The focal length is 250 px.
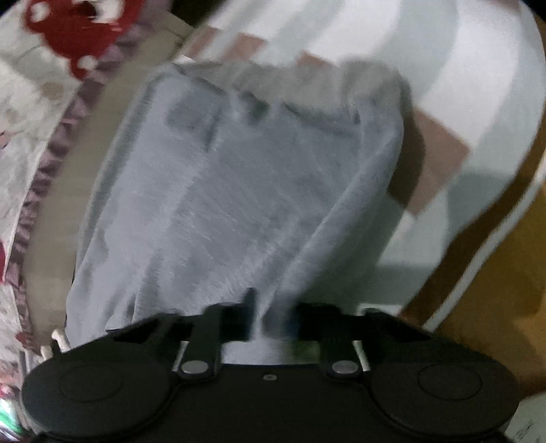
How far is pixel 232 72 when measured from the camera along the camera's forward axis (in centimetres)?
22.7

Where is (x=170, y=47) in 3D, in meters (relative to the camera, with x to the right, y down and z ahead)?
(-0.176, -0.337, 0.326)

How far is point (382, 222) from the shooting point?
15.0 centimetres

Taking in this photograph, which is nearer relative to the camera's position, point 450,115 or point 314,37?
point 450,115

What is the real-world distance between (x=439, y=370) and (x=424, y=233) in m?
0.107

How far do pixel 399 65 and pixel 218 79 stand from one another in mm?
184

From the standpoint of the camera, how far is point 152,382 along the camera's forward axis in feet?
0.155

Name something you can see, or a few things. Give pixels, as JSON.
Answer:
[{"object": "grey garment", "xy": [239, 191]}]

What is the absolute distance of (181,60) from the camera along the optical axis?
32.8 cm

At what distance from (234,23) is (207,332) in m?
0.390

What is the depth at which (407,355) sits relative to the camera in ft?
0.187

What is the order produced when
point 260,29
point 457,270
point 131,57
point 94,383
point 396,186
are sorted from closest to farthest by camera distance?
point 94,383 → point 457,270 → point 396,186 → point 260,29 → point 131,57

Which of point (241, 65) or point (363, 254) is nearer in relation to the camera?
point (363, 254)

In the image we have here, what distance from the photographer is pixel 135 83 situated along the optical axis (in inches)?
13.58

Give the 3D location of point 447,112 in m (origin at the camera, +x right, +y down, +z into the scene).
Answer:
(0.121, -0.086, 0.125)

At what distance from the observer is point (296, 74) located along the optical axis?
0.192 m

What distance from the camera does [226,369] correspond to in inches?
2.25

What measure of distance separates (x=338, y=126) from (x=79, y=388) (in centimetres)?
17.2
